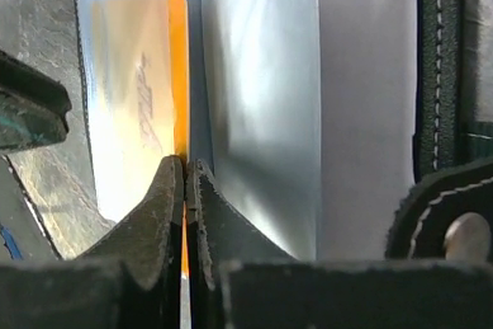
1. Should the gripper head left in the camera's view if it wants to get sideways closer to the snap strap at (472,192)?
no
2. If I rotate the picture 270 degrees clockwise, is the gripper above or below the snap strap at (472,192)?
below
